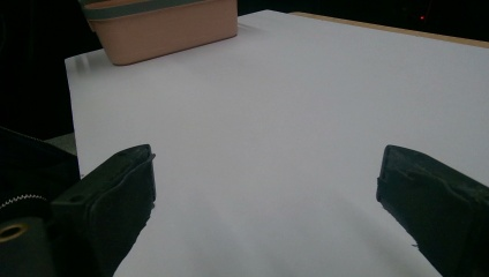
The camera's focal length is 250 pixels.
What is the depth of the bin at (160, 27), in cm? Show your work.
True size ≈ 23.7 cm
Edge pixels: (96, 32), (237, 32)
Size in the image = 237 - 96 = 141 px
Depth = focal length × true size / size in the image = 250 × 23.7 / 141 = 42.0 cm
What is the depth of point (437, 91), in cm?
26.4
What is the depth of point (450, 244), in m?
0.06
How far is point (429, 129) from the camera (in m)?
0.21
